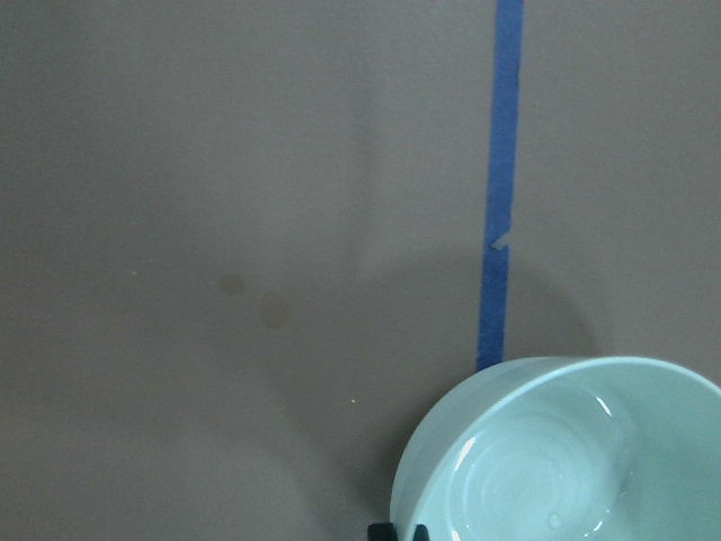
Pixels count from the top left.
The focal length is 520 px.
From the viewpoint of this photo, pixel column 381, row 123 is 6.9 inches away.
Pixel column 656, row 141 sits 7.5 inches from the camera.
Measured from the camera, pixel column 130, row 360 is 6.7 inches away.
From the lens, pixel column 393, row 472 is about 7.4 inches away.
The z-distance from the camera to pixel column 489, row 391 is 6.6 inches.
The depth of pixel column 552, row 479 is 7.5 inches.
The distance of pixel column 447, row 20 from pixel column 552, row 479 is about 6.5 inches.
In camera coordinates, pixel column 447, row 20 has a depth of 6.9 inches.
